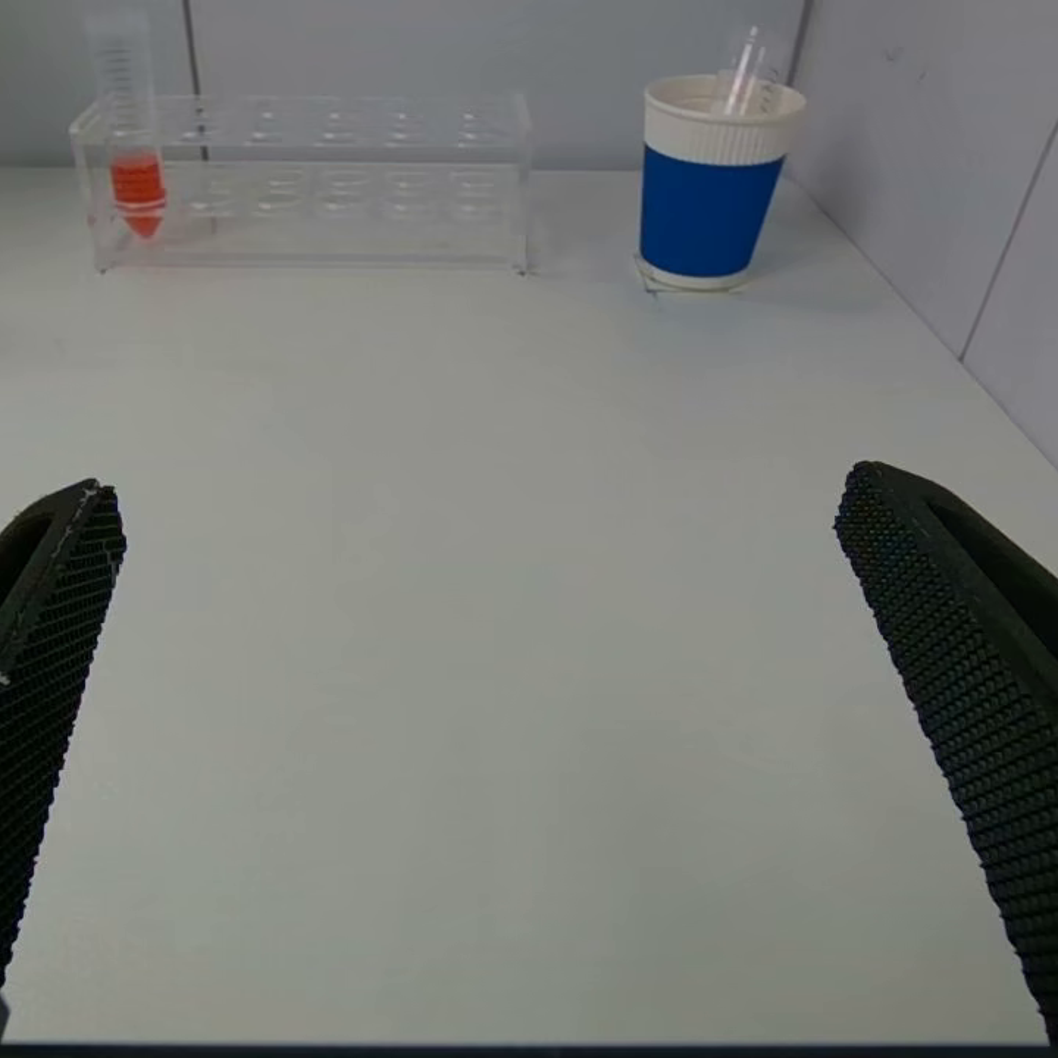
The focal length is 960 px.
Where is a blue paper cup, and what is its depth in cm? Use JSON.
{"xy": [716, 152], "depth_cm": 45.1}
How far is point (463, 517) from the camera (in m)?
0.35
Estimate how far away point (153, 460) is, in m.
0.38
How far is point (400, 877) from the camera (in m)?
0.24
